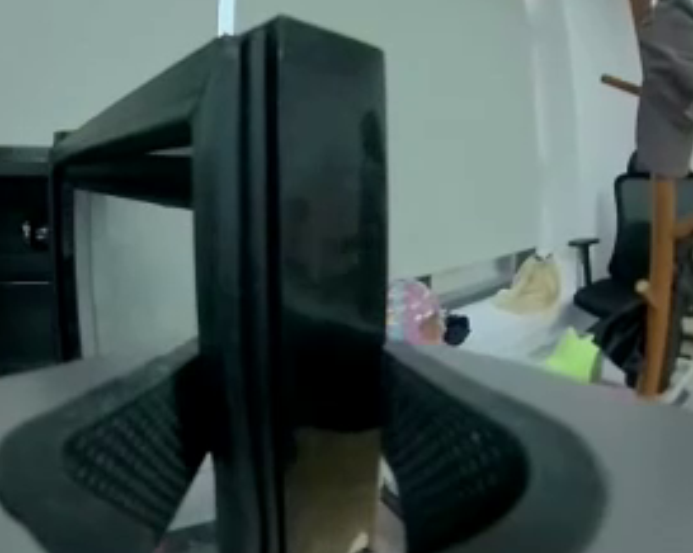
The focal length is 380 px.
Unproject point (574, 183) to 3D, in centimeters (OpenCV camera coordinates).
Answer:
(123.9, -42.6, 189.8)

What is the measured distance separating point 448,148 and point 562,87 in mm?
924

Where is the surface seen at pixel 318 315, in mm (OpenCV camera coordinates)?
(-7, 10, 95)

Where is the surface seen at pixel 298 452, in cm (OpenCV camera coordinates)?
(-1.2, 4.8, 10.5)

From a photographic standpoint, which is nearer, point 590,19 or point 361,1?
point 361,1

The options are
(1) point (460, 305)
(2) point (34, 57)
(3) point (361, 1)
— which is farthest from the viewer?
(1) point (460, 305)

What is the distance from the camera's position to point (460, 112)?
5.004 feet

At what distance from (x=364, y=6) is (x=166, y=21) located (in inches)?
28.45

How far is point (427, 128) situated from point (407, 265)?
1.783ft

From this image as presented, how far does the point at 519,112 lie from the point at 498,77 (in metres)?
0.246

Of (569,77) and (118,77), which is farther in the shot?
(569,77)

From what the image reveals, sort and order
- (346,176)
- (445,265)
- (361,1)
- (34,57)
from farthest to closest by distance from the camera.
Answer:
(445,265) > (361,1) > (34,57) > (346,176)

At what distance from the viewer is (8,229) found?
0.370m

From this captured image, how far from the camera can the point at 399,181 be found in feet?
4.567

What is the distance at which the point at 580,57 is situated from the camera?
5.755ft

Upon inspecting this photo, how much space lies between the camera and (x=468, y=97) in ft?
5.041

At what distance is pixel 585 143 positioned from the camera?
1872 millimetres

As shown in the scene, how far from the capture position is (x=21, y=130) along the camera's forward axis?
674 mm

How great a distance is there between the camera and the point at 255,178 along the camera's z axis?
77 mm

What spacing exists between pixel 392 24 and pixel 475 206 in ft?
2.900

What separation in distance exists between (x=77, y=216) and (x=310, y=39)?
35.7 centimetres

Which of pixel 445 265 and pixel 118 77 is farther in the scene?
pixel 445 265

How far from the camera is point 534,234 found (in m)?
2.070
